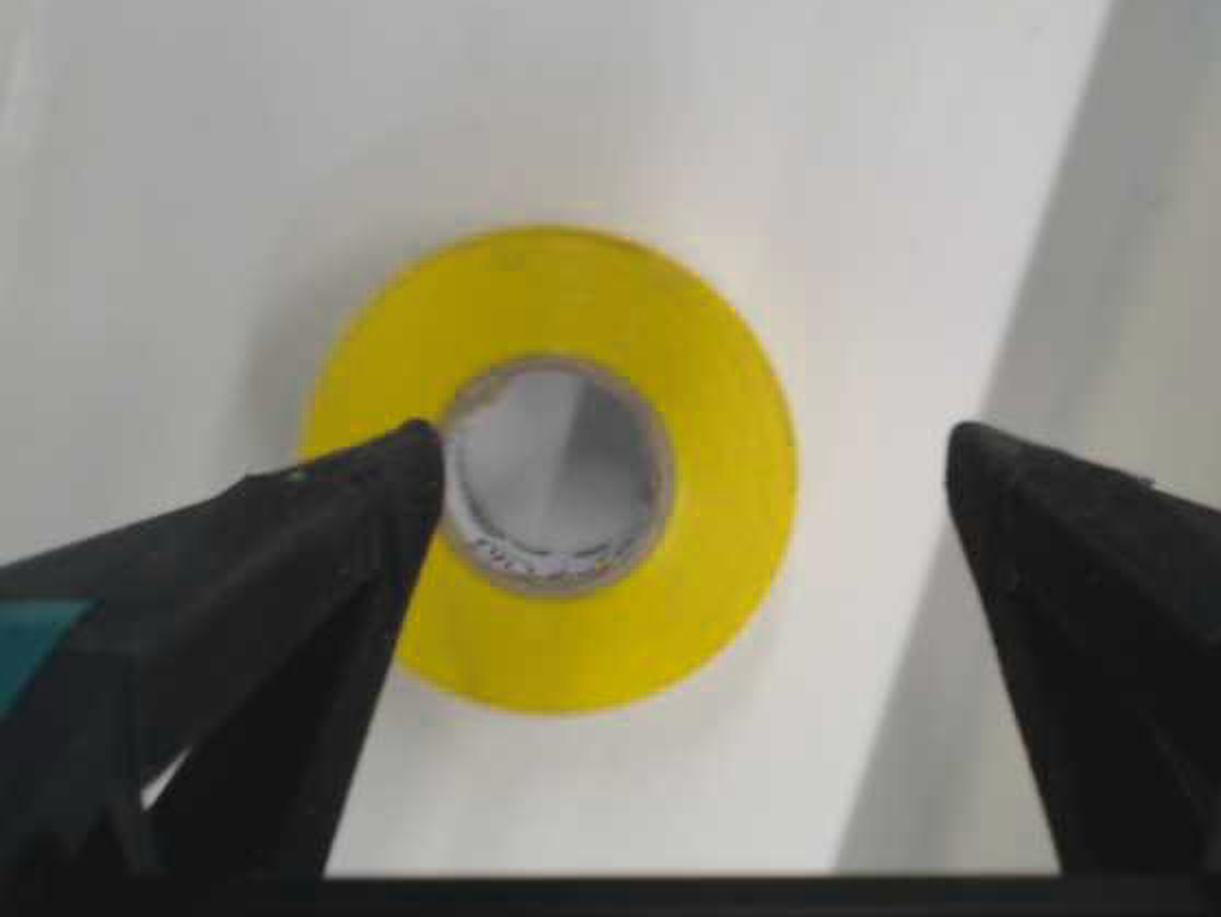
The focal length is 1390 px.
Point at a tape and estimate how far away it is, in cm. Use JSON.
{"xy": [712, 480], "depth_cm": 20.8}
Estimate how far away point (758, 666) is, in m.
0.24
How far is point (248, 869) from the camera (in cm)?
12.1
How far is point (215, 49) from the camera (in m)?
0.22
